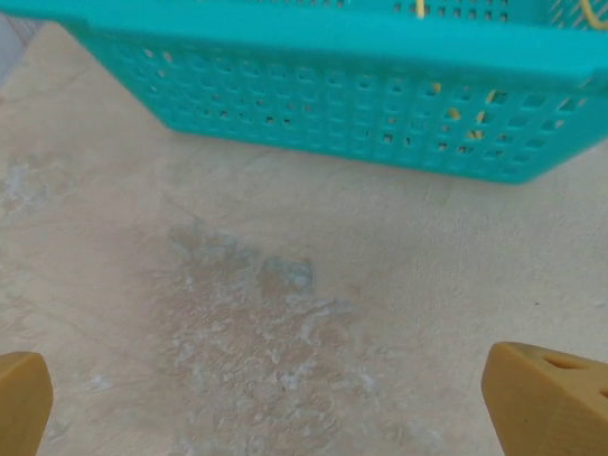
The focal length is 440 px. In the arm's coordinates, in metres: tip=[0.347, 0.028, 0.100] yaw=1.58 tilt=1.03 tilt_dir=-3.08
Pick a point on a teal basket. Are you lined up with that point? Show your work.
Teal basket: pixel (289, 44)
Going straight down, the gripper lands at: (284, 419)
Error right in the image ≈ 0.010 m
Error up in the image ≈ 0.081 m
Image right, in the arm's axes = (cos(yaw), sin(yaw)) = (cos(1.58), sin(1.58)) = (-0.009, 1.000)
Image up, in the arm's axes = (-sin(yaw), cos(yaw)) = (-1.000, -0.009)
Move = error right · image right + error up · image up = 0.010 · (-0.009, 1.000) + 0.081 · (-1.000, -0.009) = (-0.081, 0.009) m
Target = tip + move = (0.347, 0.028) + (-0.081, 0.009) = (0.266, 0.037) m
Distance to move = √((-0.081)² + 0.009²) = 0.081 m
Lined up (within 0.02 m)? 0.081 ≥ 0.02, so no
